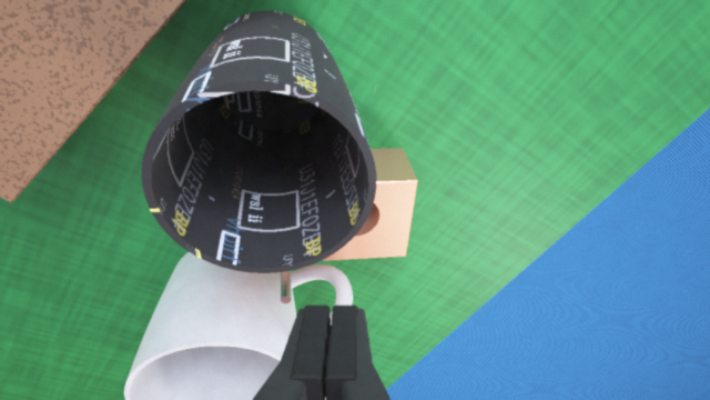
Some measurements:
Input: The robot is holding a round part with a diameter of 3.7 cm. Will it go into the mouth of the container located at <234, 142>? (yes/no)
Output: yes
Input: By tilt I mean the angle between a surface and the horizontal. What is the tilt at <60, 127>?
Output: approximately 0 degrees
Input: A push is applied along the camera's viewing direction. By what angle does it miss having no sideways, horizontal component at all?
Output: approximately 37 degrees
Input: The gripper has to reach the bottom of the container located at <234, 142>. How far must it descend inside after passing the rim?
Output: approximately 10.5 cm
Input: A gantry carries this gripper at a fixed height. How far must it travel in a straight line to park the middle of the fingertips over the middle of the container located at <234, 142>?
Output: approximately 3.7 cm
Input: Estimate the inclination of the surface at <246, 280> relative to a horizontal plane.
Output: approximately 85 degrees
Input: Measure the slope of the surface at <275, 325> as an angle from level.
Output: approximately 87 degrees
